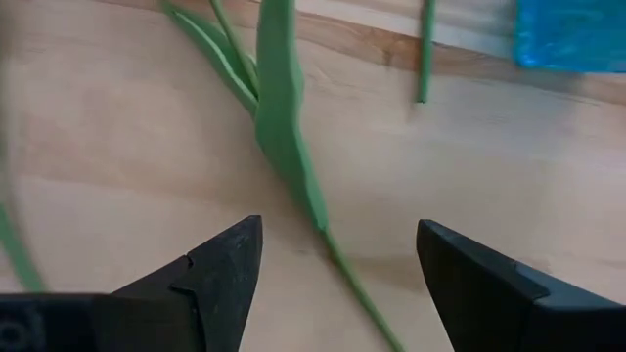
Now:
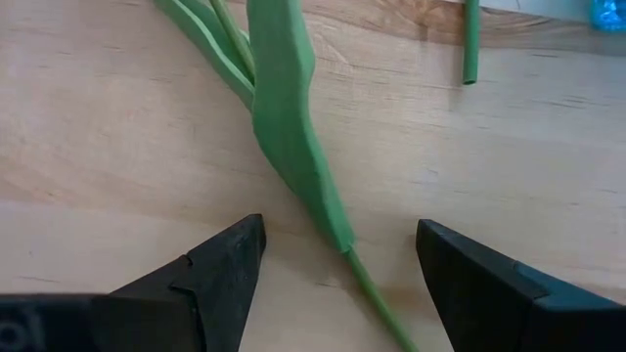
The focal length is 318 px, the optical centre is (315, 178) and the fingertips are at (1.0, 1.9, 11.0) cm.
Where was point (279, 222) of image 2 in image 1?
[268, 202]
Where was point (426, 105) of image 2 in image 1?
[390, 117]
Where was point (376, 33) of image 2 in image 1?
[351, 57]
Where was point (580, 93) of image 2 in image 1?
[508, 113]
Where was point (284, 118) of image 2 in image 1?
[279, 127]
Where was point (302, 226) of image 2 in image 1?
[286, 204]
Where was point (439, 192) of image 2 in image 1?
[397, 184]
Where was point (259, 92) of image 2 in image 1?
[262, 106]
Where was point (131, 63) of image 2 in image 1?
[153, 71]
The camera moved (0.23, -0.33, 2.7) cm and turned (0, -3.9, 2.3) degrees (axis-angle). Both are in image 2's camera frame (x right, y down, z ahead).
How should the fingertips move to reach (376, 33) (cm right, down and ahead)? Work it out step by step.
Same point in image 1: (351, 57)
Lens distortion: small
Corrected for the turn = (351, 57) rotated by (0, 3.9, -2.3) degrees = (368, 54)
Parallax in y = 54 − 33 = 21 px
Pixels from centre = 54 − 178 = -124 px
Depth = (focal length × move down − pixels from centre × move ahead) ÷ parallax = (318 × (-0.33) − (-124) × 2.7) ÷ 21 = (-104.94 − (-334.8)) ÷ 21 = 229.86 ÷ 21 = 10.9 cm
Right of the camera = (x − centre x) × depth ÷ focal length = (376 − 315) × 10.9 ÷ 318 = 2.1 cm
Down from the camera = (y − centre y) × depth ÷ focal length = (33 − 178) × 10.9 ÷ 318 = -5.0 cm
Offset = (right, down, depth) − fingertips = (2.1, -5.0, 10.9) − (1.0, 1.9, 11.0) = (1.1, -6.9, -0.1) cm
Between the fingers? no
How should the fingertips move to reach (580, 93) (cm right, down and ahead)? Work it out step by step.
Same point in image 1: (508, 113)
Lens distortion: small
Corrected for the turn = (508, 113) rotated by (0, 3.9, -2.3) degrees = (536, 102)
Parallax in x = 536 − 580 = -44 px
Pixels from centre = 536 − 315 = 221 px
Depth = (focal length × move right − pixels from centre × move ahead) ÷ parallax = (318 × 0.23 − 221 × 2.7) ÷ (-44) = (73.14 − 596.7) ÷ (-44) = -523.56 ÷ (-44) = 11.9 cm
Right of the camera ≈ 10.1 cm
Down from the camera ≈ -3.2 cm
Offset = (right, down, depth) − fingertips = (10.1, -3.2, 11.9) − (1.0, 1.9, 11.0) = (9.1, -5.1, 0.9) cm
Between the fingers? no
